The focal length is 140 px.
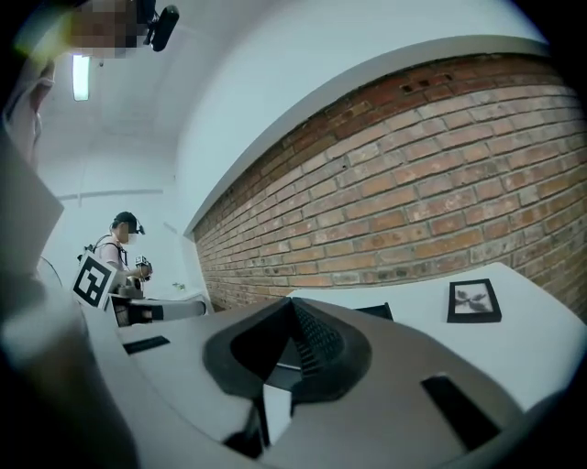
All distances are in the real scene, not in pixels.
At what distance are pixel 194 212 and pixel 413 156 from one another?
144.3 cm

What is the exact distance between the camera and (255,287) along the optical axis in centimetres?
84.8

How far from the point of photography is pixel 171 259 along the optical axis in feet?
4.510

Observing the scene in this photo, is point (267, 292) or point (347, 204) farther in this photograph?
point (267, 292)

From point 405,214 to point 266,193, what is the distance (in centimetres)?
61.0

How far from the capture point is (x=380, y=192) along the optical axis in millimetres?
393

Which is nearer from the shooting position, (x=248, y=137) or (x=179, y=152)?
(x=248, y=137)

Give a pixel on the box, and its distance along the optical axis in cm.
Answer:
[378, 311], 20.3 cm

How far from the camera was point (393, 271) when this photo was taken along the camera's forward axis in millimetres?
389

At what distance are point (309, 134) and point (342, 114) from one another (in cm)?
15.4

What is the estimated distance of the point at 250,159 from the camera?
0.634 metres

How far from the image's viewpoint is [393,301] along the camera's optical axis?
306 millimetres

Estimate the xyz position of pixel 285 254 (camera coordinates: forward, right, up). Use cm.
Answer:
(65.7, -4.9, -11.0)

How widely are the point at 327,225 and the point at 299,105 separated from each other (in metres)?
0.450

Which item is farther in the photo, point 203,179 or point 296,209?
point 203,179

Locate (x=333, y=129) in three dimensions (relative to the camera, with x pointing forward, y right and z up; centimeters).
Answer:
(44.8, 14.3, 38.8)

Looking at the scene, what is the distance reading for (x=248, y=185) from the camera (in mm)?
781

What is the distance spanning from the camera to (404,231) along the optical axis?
36.2 cm
